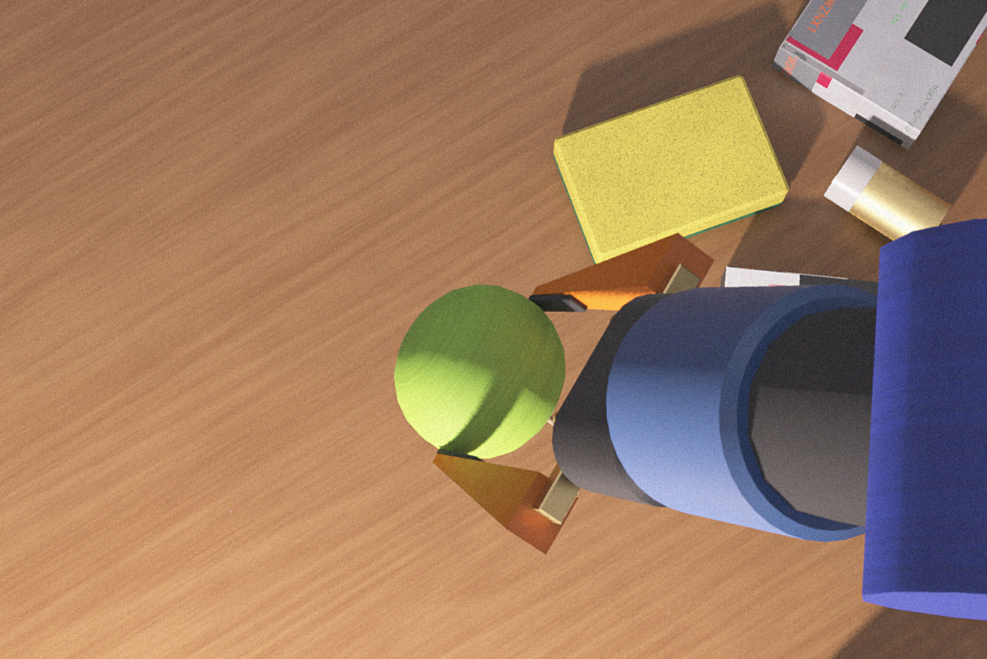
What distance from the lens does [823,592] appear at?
92.8cm

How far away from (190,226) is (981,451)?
0.71 meters

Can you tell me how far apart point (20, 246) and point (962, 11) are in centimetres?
54.3

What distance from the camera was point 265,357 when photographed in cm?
95.8

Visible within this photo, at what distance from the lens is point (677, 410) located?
424mm

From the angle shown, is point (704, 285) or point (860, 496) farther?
point (704, 285)

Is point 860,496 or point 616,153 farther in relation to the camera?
point 616,153

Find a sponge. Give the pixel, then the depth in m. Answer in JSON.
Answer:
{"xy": [670, 169], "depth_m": 0.952}

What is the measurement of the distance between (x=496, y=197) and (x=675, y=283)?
458mm

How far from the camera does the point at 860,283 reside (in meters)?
0.94

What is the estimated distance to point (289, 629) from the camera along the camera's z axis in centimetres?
92.6

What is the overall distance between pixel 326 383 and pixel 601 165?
7.60 inches

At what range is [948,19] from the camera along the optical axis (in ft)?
3.16

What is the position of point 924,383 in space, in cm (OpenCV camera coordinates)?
(8.3, 1.0, 33.4)

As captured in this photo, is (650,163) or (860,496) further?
(650,163)

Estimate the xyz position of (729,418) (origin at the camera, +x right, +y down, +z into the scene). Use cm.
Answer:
(5.5, 2.1, 40.4)

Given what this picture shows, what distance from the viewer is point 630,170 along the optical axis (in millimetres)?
952

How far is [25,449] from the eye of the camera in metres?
0.95
